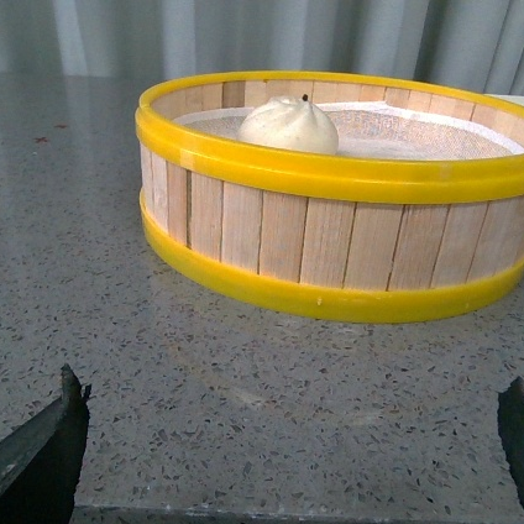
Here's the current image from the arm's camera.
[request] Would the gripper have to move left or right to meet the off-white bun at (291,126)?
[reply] right
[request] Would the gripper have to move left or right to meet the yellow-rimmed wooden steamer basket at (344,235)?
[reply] right
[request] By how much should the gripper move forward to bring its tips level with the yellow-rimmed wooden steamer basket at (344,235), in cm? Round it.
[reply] about 10 cm
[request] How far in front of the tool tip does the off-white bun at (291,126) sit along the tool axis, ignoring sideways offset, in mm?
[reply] about 195 mm
